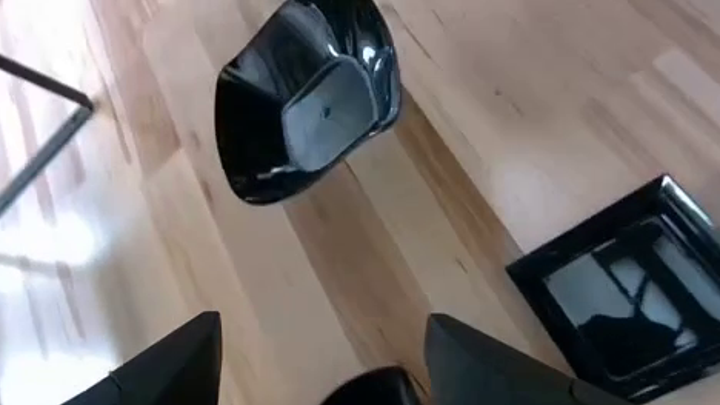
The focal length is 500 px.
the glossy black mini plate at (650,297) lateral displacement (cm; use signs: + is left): -12
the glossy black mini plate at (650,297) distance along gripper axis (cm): 6
